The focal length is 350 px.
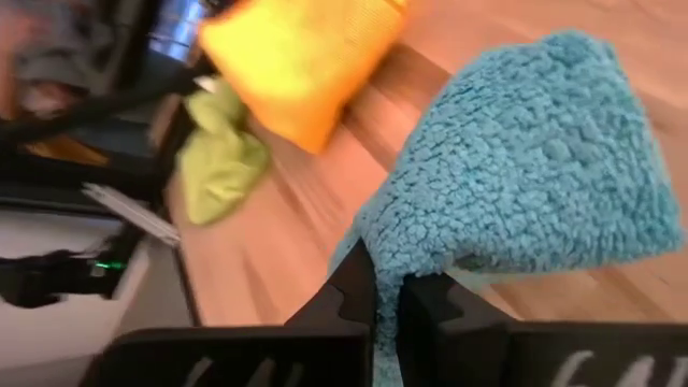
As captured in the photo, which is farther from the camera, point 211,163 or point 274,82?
point 211,163

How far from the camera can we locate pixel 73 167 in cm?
50.1

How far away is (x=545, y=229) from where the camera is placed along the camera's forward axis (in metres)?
0.089

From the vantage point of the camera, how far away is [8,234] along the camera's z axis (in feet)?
7.442

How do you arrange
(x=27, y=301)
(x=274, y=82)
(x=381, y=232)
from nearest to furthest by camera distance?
1. (x=381, y=232)
2. (x=274, y=82)
3. (x=27, y=301)

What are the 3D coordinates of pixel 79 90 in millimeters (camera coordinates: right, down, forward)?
(-784, -298, 993)

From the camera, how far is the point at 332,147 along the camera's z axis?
1.085ft

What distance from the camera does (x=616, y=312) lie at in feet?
0.567

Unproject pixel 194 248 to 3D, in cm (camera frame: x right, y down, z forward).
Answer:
(-22.2, 7.7, 49.1)

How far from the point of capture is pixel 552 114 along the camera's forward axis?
94 millimetres

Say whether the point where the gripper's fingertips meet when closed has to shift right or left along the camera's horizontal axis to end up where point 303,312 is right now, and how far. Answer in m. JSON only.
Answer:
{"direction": "left", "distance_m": 0.019}

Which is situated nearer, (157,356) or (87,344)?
(157,356)

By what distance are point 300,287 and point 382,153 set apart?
0.148 m

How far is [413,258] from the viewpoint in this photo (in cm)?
8.2

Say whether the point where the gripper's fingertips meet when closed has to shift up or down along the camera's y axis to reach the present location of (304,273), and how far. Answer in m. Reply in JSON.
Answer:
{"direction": "down", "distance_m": 0.056}

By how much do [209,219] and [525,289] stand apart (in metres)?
0.384

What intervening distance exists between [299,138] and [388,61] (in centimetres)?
10.3

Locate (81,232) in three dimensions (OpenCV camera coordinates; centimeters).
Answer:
(-197.8, 28.1, 252.6)

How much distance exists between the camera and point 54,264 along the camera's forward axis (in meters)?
0.620

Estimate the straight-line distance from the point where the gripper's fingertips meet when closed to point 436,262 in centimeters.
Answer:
2.9

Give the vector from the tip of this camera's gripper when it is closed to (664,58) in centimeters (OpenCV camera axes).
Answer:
(14.9, -8.8, 6.7)

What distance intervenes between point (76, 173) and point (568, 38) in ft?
2.021

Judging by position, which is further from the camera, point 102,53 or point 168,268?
point 102,53

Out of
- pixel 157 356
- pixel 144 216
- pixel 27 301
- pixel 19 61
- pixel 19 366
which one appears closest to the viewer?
pixel 157 356

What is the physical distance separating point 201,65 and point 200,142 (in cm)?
10.7

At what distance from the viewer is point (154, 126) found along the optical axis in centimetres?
66.6

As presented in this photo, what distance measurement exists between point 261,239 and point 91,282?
0.489 meters
